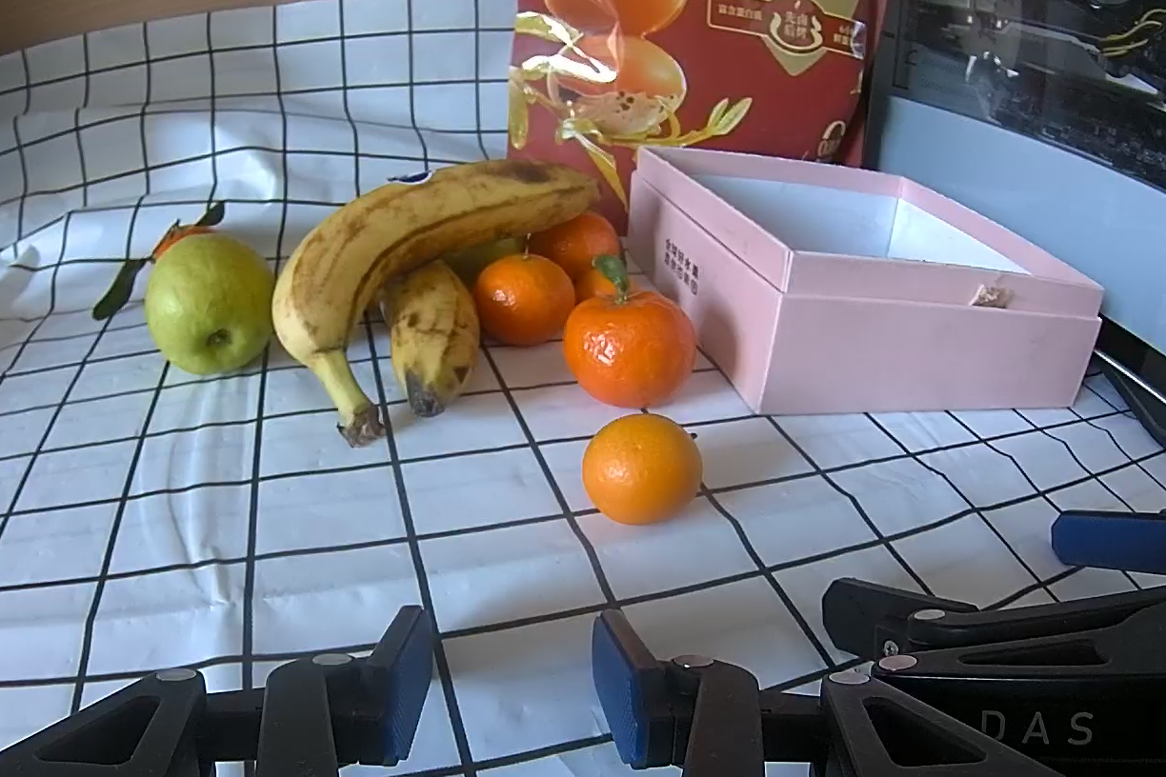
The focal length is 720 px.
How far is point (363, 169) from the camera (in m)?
0.42
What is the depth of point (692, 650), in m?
0.17
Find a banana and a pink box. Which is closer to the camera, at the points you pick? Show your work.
Banana: pixel (429, 307), depth ≈ 26.5 cm
Pink box: pixel (826, 286), depth ≈ 23.6 cm
Comparison: 23.6 < 26.5
Closer to the camera: pink box
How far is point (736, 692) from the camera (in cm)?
9.0
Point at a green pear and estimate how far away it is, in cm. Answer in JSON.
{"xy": [207, 286], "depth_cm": 25.2}
